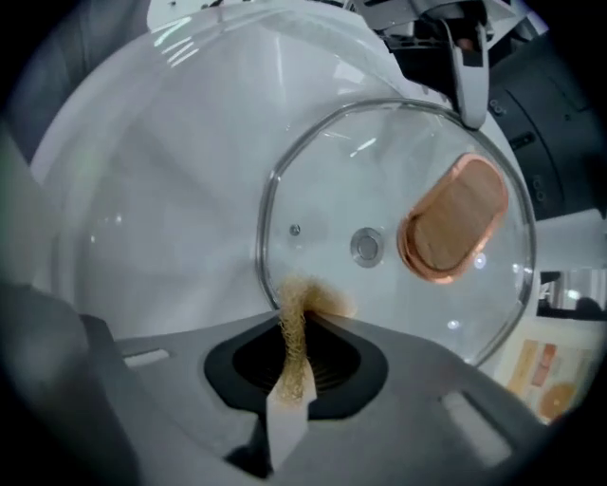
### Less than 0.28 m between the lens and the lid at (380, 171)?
yes

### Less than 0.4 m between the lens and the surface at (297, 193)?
yes

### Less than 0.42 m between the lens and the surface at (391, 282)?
yes

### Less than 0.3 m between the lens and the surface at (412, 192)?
yes

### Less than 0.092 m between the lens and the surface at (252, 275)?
no

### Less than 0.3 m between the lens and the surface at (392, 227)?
yes

